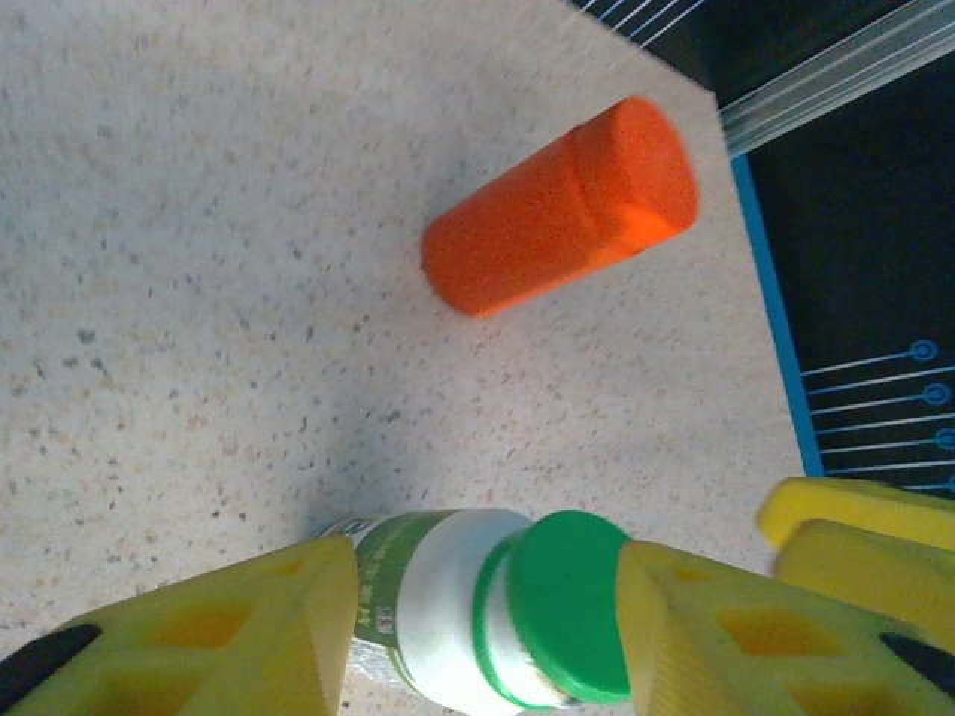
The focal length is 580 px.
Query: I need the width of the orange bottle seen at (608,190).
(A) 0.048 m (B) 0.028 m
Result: (A)
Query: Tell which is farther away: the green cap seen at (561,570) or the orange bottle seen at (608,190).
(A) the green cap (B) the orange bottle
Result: (B)
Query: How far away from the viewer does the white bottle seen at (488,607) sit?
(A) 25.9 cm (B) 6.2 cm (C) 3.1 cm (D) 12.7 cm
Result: (D)
